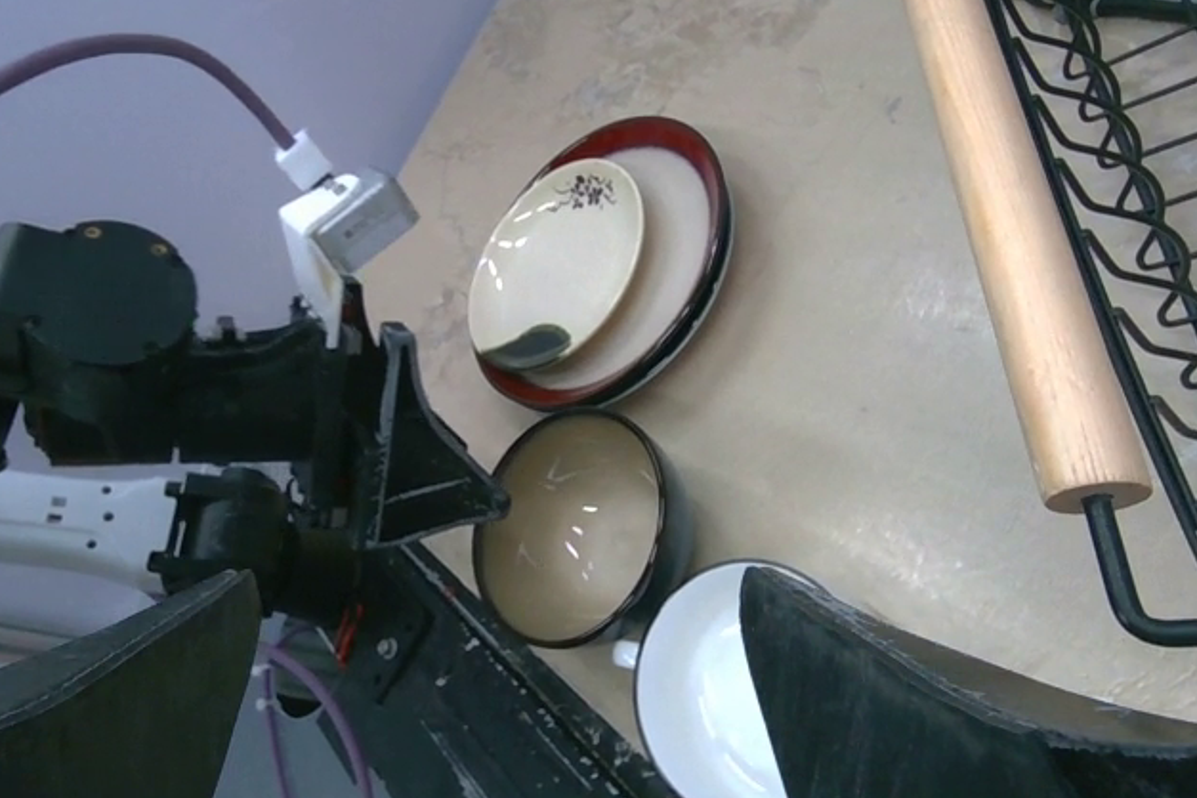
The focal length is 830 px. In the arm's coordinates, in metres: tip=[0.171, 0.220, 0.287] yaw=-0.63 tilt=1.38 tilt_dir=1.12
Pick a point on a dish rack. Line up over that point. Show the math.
Dish rack: at (1155, 98)
Where the gripper would land: (979, 746)
Error right in the image ≈ 0.150 m
Error up in the image ≈ 0.247 m
Image right, in the arm's axes = (cos(yaw), sin(yaw)) = (cos(-0.63), sin(-0.63)) = (0.808, -0.589)
Image up, in the arm's axes = (-sin(yaw), cos(yaw)) = (0.589, 0.808)
Move = error right × image right + error up × image up = 0.150 × (0.808, -0.589) + 0.247 × (0.589, 0.808) = (0.267, 0.111) m
Goal = tip + move = (0.171, 0.220) + (0.267, 0.111) = (0.438, 0.331) m
Length of the move = √(0.267² + 0.111²) = 0.289 m
Lined up before moving (within 0.02 m)? 0.289 ≥ 0.02, so no
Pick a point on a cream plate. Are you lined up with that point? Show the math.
Cream plate: at (560, 254)
Where the gripper would land: (979, 746)
Error right in the image ≈ -0.160 m
Error up in the image ≈ 0.319 m
Image right, in the arm's axes = (cos(yaw), sin(yaw)) = (cos(-0.63), sin(-0.63)) = (0.808, -0.589)
Image up, in the arm's axes = (-sin(yaw), cos(yaw)) = (0.589, 0.808)
Move = error right × image right + error up × image up = -0.160 × (0.808, -0.589) + 0.319 × (0.589, 0.808) = (0.059, 0.352) m
Goal = tip + move = (0.171, 0.220) + (0.059, 0.352) = (0.230, 0.572) m
Length of the move = √(0.059² + 0.352²) = 0.357 m
Lined up (within 0.02 m)? 0.357 ≥ 0.02, so no
